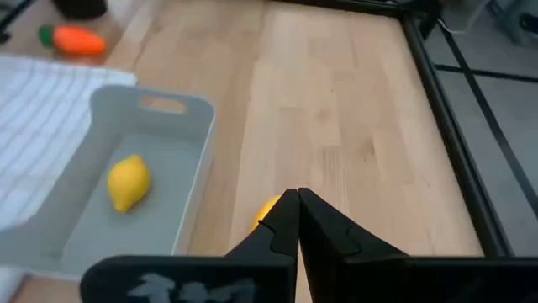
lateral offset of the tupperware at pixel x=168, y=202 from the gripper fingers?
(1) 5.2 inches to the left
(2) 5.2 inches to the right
1
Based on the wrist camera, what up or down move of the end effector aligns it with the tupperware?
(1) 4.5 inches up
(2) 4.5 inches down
2
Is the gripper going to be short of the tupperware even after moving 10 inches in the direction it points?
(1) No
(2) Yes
1
